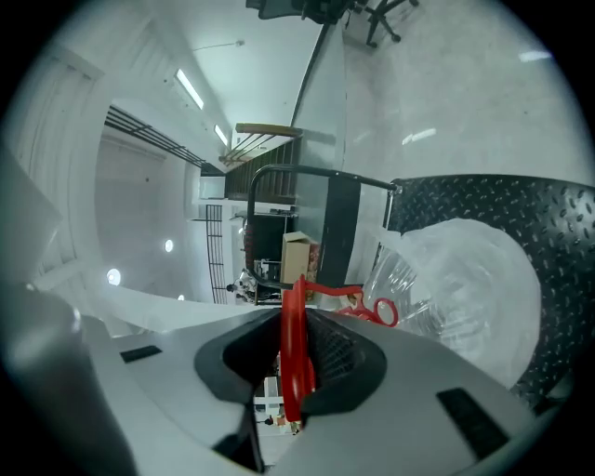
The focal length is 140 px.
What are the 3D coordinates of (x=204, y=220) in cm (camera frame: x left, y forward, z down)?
(457.0, 640.6, -103.9)

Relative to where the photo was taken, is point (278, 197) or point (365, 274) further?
point (278, 197)

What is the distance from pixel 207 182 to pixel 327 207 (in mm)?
9072

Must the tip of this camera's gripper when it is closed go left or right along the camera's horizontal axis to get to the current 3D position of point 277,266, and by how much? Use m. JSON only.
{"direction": "left", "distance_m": 0.369}

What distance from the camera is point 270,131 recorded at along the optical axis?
2242 mm

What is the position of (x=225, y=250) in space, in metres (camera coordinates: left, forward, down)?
(3.426, 6.610, 0.464)

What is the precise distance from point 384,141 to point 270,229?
6.455 feet

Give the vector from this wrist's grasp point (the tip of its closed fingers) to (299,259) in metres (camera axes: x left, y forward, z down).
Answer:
(-0.054, 1.094, 0.107)

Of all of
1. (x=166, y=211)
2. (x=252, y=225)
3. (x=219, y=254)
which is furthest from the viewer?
(x=219, y=254)

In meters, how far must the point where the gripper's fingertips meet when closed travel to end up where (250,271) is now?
0.53

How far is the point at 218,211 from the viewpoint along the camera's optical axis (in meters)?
6.21

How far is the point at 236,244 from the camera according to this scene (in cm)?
696.1

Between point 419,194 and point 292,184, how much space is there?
249.8cm

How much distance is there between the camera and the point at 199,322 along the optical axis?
903mm

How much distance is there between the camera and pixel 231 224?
20.806 ft

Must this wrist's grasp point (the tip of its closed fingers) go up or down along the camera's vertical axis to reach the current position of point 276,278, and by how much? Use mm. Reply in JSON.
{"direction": "down", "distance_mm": 815}

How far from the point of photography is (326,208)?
0.52 metres

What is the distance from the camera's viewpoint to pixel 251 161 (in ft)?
12.64

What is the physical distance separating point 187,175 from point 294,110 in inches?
241.84

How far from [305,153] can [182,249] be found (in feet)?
23.94

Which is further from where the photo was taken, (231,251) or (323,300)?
(231,251)

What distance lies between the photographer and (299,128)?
2288mm

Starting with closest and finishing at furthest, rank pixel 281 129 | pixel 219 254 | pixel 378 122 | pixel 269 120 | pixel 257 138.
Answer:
pixel 378 122 → pixel 281 129 → pixel 257 138 → pixel 269 120 → pixel 219 254

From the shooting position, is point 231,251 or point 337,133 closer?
point 337,133

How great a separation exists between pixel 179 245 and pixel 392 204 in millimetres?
8094

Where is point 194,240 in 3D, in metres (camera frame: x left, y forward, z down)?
(5.181, 6.464, -0.050)

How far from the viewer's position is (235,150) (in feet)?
11.80
